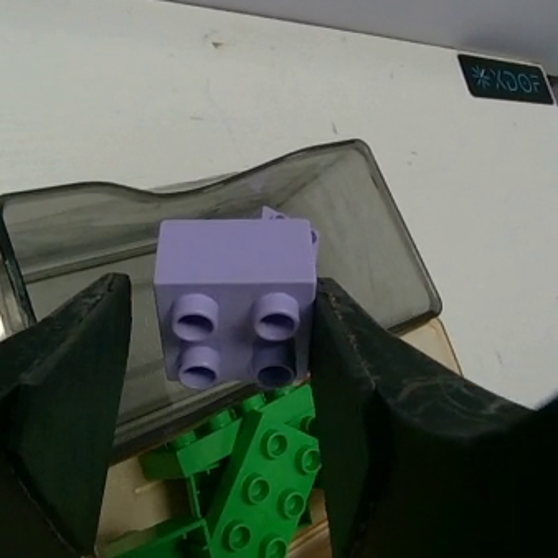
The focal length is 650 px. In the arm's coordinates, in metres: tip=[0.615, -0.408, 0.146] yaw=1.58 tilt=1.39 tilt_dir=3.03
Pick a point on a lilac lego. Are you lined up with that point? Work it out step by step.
Lilac lego: at (231, 278)
Spot straight below the gripper: (217, 290)
Error right in the picture ~ -0.009 m (measured parallel to the ground, though from here the point appears right of the landing spot)
Error up in the picture ~ -0.005 m
Picture right, in the arm's axes = (cos(yaw), sin(yaw)) = (cos(1.58), sin(1.58)) = (-0.009, 1.000)
Picture up, in the arm's axes = (-sin(yaw), cos(yaw)) = (-1.000, -0.009)
Move = error right * picture right + error up * picture up = -0.009 * (-0.009, 1.000) + (-0.005) * (-1.000, -0.009) = (0.005, -0.009) m
Goal = tip + move = (0.615, -0.408) + (0.005, -0.009) = (0.620, -0.417) m
Distance to move = sqrt(0.005**2 + (-0.009)**2) = 0.010 m
Lined up (within 0.02 m)? 0.010 < 0.02, so yes
